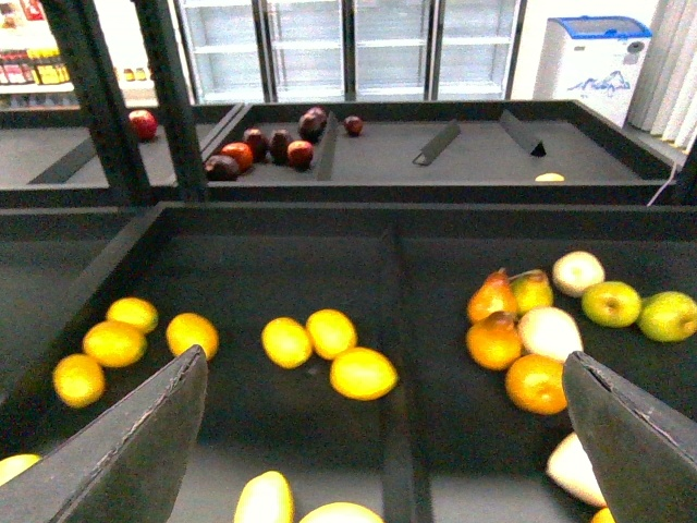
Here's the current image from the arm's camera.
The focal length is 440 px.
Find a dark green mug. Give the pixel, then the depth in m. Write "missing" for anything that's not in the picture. missing
Give a pixel on any lemons, and its distance along the optical axis in m. Write "missing" for anything that's not in the picture. (x=362, y=374), 0.559 metres
I want to know how far the spot at (x=558, y=321) is from the spot at (x=658, y=339). I need it in m. 0.173 metres
